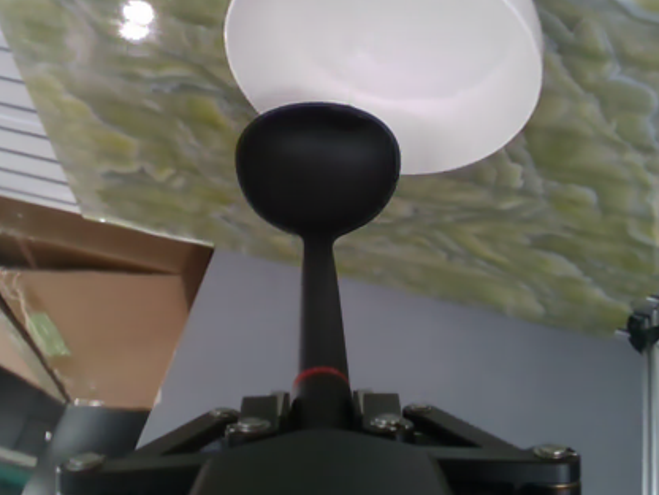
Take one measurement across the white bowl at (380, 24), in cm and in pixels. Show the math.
True size ≈ 18.0 cm
Opposite edges: (227, 52), (540, 52)
Size in pixels = 540 - 227 = 313 px
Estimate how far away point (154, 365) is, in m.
1.46
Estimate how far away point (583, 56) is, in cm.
47.4
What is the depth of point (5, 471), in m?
3.29
